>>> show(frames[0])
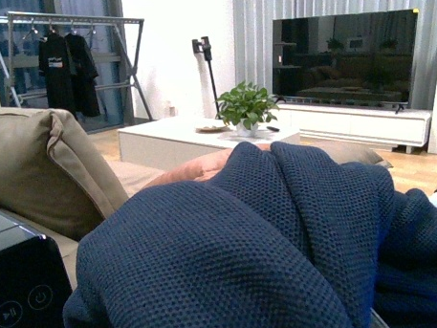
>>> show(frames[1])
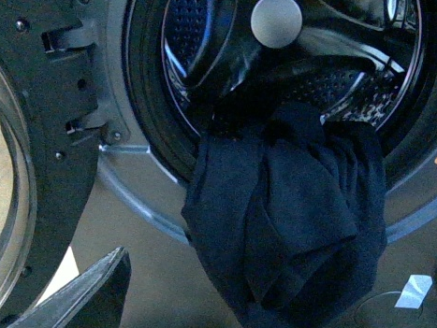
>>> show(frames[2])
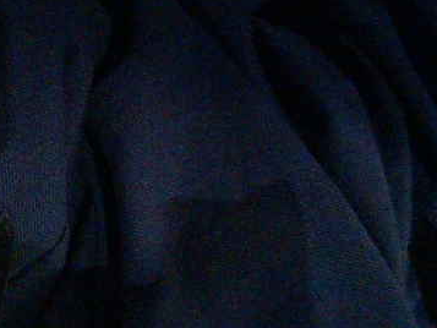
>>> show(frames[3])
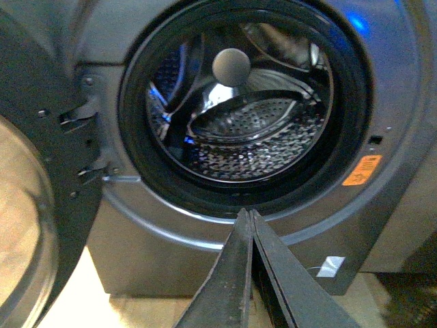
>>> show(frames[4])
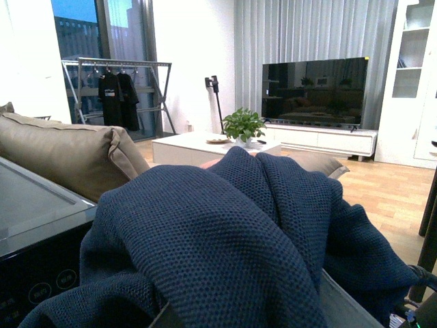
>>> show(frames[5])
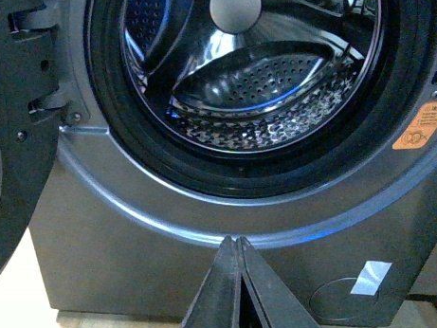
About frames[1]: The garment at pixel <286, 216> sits 16.4 inches from the camera.
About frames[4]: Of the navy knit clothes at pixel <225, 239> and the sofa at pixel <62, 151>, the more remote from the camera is the sofa.
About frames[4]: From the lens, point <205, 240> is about 2.4 inches away.
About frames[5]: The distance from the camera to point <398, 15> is 16.8 inches.
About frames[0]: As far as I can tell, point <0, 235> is 11.4 inches from the camera.
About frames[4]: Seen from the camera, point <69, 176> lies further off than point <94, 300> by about 24.4 inches.
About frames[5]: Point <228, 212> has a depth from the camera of 21.5 inches.
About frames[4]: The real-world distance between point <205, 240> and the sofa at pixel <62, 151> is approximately 30.7 inches.
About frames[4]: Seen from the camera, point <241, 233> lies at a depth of 2.4 inches.
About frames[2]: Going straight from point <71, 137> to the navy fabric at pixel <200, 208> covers 1.6 inches.
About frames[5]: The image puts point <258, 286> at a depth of 3.1 inches.
